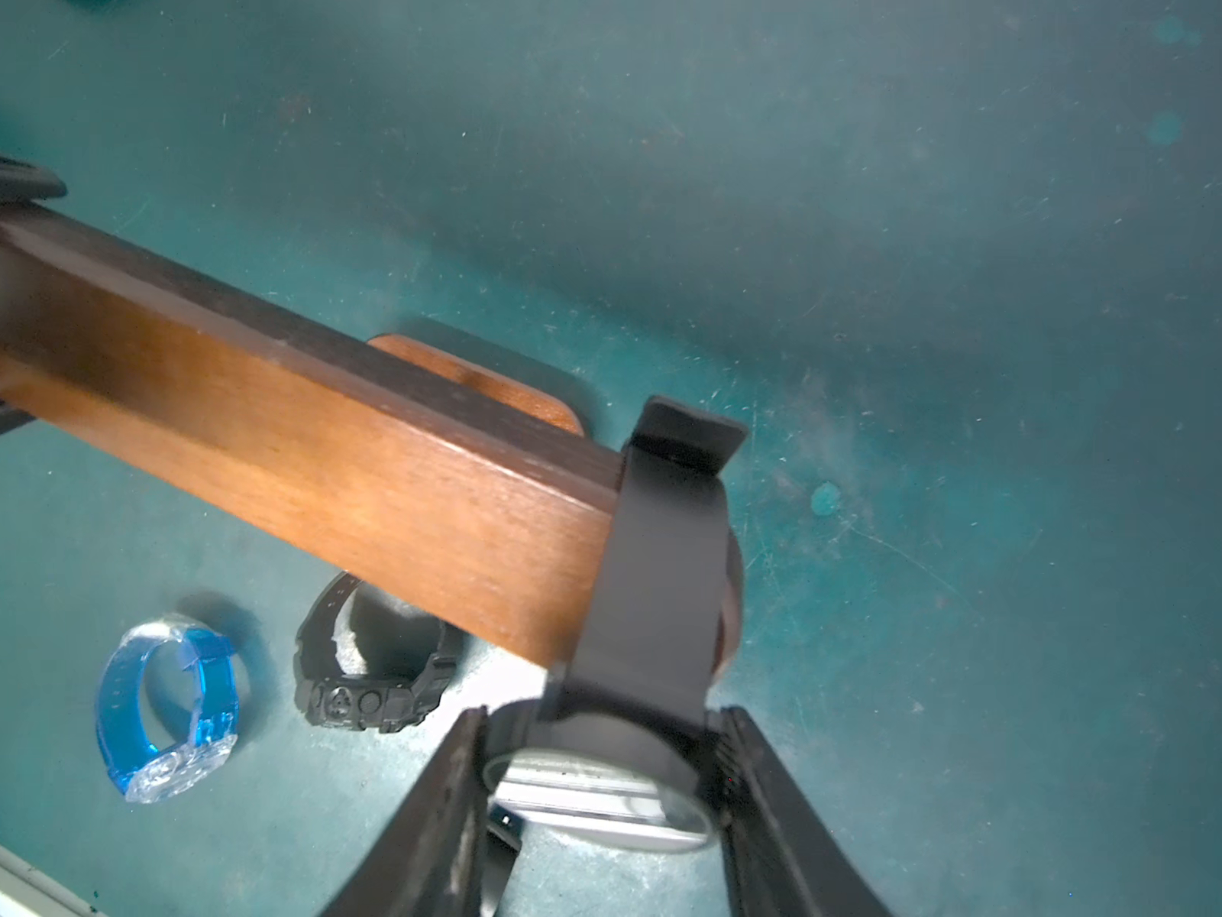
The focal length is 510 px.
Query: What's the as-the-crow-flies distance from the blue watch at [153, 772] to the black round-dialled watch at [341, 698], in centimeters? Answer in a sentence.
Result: I get 11.1 cm.
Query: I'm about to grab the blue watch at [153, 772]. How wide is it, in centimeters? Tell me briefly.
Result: Best guess: 7.2 cm.
